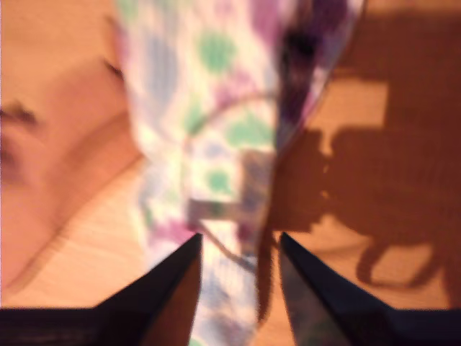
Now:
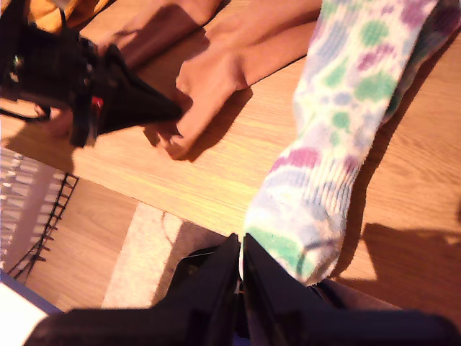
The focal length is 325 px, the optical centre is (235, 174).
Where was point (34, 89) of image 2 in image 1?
moved
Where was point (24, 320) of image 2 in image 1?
out of view
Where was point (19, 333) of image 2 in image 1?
out of view
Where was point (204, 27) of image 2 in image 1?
out of view
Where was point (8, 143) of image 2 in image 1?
out of view
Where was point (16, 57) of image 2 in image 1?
out of view
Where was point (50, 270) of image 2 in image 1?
out of view
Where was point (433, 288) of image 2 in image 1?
out of view
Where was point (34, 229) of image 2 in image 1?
out of view
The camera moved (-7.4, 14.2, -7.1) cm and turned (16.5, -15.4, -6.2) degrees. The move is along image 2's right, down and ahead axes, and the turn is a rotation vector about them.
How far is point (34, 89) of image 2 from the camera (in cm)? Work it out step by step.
Same point in image 1: it moved, so can't triangulate
Depth ~ 24.8 cm
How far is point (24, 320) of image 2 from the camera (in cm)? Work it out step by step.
Same point in image 1: out of view, so can't triangulate
Depth ~ 35.0 cm
